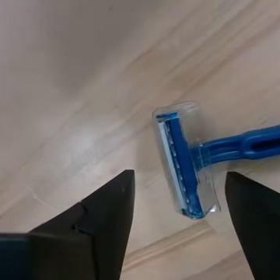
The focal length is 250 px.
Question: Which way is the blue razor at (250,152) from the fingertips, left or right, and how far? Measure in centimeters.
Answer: Best guess: 2.4 cm right.

